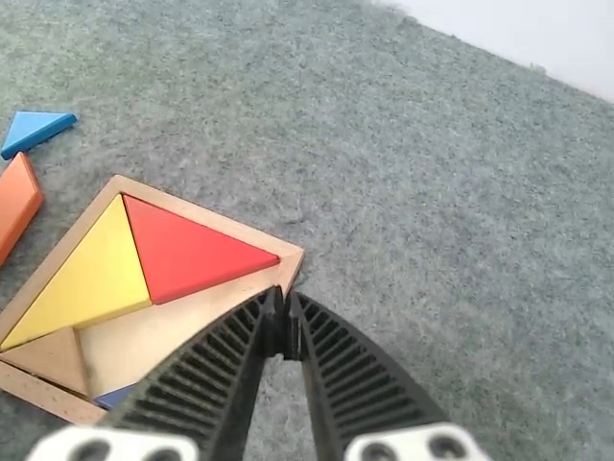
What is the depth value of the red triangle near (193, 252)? 23.4cm
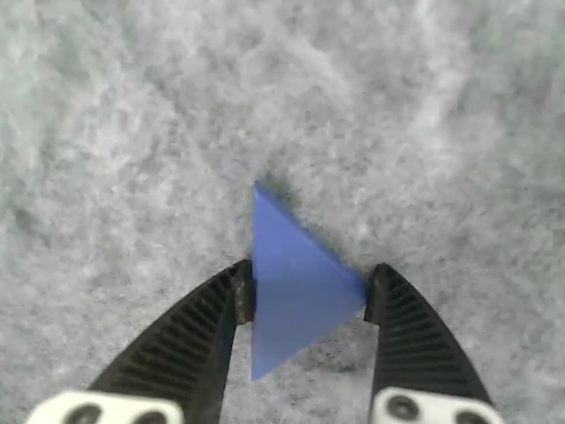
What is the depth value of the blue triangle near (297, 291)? 11.4cm
